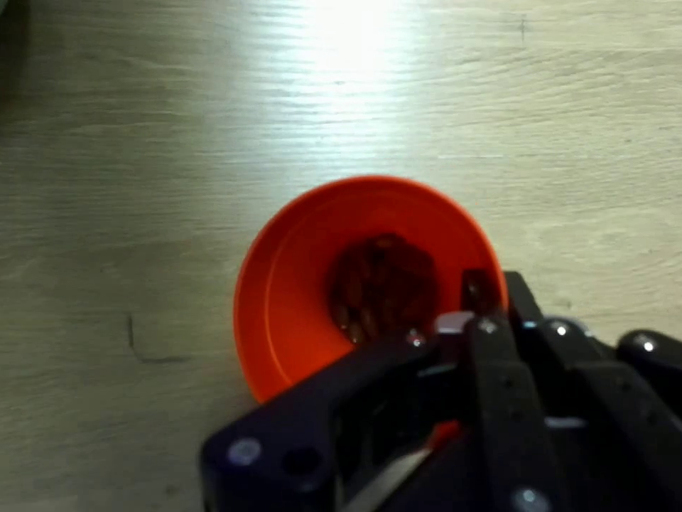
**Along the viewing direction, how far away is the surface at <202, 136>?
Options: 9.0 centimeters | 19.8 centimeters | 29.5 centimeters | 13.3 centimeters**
29.5 centimeters

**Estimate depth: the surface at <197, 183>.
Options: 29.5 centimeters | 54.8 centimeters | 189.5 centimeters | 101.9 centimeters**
29.5 centimeters

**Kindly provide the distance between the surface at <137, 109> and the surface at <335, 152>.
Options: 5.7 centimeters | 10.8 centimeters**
10.8 centimeters

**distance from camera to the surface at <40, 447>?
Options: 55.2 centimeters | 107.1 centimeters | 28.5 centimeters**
28.5 centimeters

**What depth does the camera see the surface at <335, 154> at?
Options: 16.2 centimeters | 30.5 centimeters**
30.5 centimeters

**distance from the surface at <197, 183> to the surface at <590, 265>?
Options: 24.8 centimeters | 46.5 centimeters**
24.8 centimeters

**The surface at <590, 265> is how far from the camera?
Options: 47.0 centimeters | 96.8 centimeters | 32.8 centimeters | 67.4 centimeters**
32.8 centimeters

